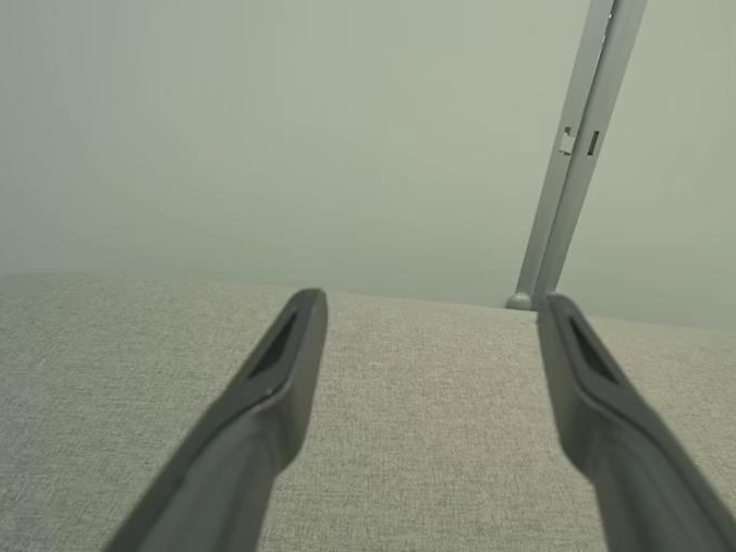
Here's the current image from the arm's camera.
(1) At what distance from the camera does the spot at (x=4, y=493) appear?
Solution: 9.4 inches
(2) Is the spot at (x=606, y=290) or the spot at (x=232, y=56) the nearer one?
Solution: the spot at (x=232, y=56)
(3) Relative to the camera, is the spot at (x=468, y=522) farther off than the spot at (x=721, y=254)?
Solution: no
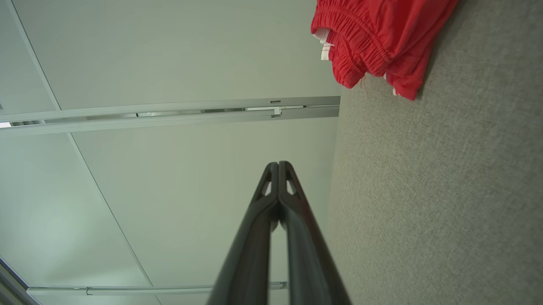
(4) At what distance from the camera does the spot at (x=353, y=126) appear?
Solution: 11.9 inches
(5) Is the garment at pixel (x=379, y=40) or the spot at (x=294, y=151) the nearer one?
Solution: the garment at pixel (x=379, y=40)
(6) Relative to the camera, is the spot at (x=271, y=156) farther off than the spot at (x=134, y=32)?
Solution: yes
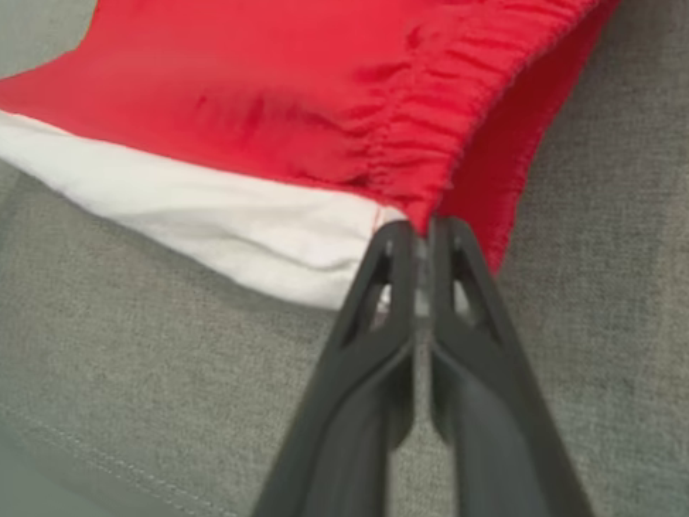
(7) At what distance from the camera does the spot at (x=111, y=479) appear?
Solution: 10.0 inches
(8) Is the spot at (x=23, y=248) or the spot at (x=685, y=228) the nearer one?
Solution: the spot at (x=685, y=228)
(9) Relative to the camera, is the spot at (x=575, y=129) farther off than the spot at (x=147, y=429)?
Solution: no
